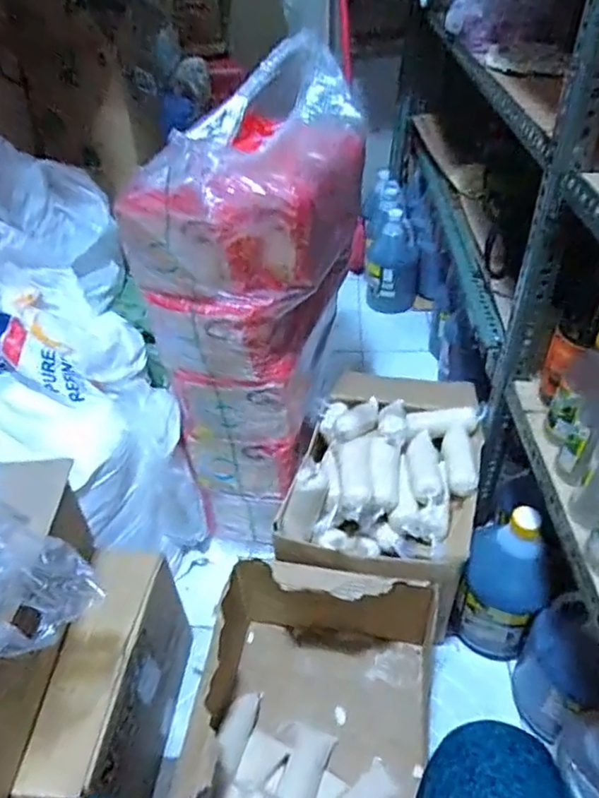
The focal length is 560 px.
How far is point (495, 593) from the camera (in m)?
0.795
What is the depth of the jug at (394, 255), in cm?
163.5
